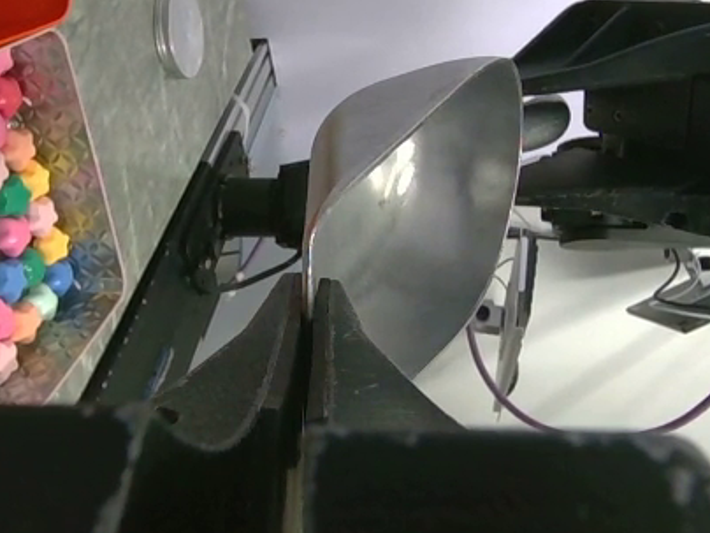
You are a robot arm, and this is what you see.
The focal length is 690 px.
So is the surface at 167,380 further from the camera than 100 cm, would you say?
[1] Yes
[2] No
2

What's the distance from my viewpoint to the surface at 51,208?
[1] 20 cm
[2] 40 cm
2

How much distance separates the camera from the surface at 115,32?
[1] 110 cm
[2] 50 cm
2

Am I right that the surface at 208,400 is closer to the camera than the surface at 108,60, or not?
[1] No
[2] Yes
2

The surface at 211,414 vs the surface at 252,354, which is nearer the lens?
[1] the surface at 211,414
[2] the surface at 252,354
1

